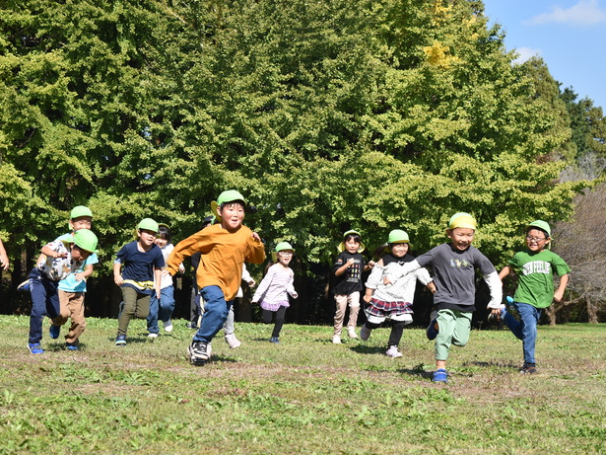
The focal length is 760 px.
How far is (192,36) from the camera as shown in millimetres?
30891

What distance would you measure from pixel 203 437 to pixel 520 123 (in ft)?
93.8

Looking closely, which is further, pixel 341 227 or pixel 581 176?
pixel 581 176

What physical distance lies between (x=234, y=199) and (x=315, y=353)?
400cm

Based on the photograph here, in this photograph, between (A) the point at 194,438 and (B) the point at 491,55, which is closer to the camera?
(A) the point at 194,438

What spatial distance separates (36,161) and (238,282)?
2018 cm

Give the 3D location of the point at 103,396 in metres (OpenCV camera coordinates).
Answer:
(-1.92, 1.62, 7.35)

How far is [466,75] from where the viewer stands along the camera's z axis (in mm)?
31955

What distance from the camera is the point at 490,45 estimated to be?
32870 millimetres

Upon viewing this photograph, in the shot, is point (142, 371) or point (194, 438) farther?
point (142, 371)

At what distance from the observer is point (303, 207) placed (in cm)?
2694

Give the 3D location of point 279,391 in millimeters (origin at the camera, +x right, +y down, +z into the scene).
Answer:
(-251, 1736, 8116)

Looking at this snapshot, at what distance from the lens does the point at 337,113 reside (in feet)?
92.7

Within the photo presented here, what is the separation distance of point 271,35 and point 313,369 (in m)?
22.1

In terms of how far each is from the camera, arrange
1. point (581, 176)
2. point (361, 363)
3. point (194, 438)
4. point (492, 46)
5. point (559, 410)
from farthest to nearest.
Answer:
point (581, 176) > point (492, 46) > point (361, 363) > point (559, 410) > point (194, 438)

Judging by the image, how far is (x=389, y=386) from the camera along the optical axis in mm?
8945

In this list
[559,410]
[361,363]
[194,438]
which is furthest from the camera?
[361,363]

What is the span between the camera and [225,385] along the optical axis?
8385mm

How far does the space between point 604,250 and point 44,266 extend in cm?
4027

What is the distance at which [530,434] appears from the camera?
655 cm

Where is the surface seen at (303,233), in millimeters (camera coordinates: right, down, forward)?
(35, 211, 27282)

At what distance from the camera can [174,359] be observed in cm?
1073

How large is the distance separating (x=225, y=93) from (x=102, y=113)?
492cm
